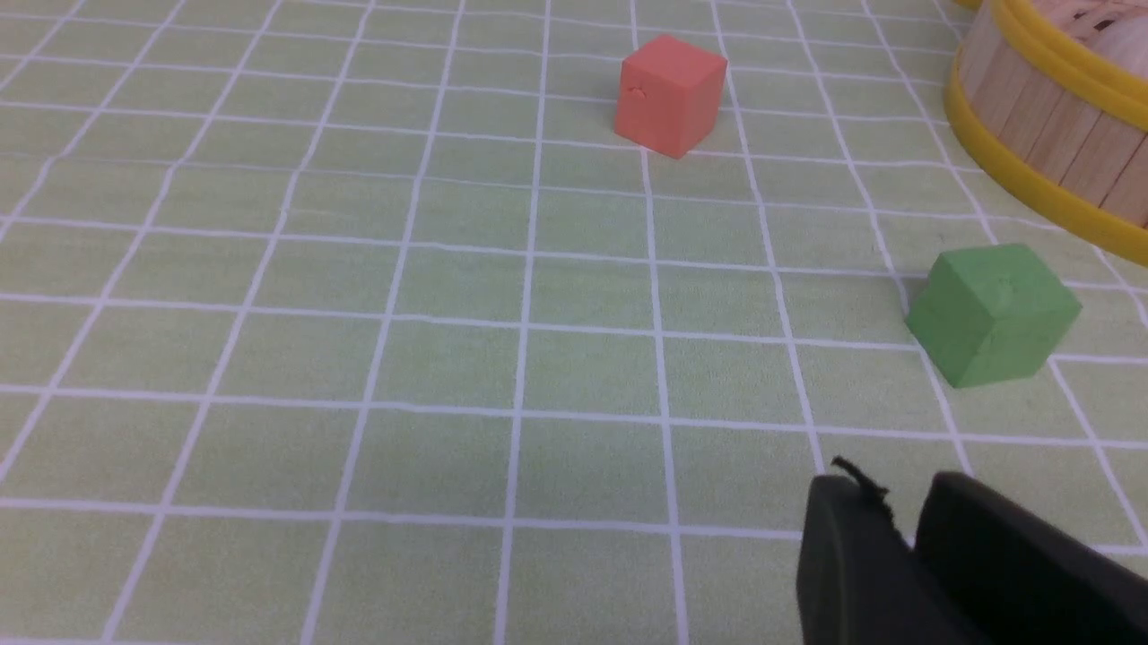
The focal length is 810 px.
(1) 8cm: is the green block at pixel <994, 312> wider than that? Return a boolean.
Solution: false
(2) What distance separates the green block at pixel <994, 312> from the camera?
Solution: ~26.1cm
